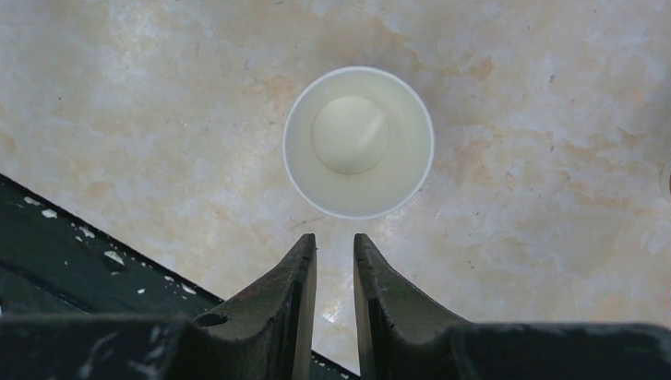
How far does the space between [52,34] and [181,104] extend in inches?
4.19

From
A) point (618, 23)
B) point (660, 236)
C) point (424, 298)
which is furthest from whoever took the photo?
point (660, 236)

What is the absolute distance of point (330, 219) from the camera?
1.090 ft

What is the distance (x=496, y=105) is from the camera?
0.316 m

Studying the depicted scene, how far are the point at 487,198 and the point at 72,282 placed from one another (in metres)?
0.354

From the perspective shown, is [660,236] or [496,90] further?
[660,236]

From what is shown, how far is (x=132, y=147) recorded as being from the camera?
318 millimetres

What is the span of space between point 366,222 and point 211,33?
191mm

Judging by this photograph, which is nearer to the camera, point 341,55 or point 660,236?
point 341,55

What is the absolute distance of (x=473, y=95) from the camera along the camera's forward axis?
31.4 cm

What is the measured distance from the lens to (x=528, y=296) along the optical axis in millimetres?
349

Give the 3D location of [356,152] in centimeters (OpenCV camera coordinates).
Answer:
(1.7, -3.0, 31.9)

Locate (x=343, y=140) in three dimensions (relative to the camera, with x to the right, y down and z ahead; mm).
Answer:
(7, -39, 318)

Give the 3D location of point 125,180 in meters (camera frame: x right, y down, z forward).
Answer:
(-0.168, -0.008, 0.323)

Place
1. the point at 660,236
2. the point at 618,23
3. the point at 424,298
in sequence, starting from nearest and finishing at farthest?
1. the point at 424,298
2. the point at 618,23
3. the point at 660,236

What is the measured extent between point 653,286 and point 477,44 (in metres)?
0.270

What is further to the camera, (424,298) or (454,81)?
(454,81)

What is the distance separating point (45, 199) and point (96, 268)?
0.069 m

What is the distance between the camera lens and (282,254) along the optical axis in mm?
338

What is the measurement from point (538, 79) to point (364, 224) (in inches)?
7.19

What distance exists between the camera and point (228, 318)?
0.072 meters

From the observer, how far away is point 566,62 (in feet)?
1.017

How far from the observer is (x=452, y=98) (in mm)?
314
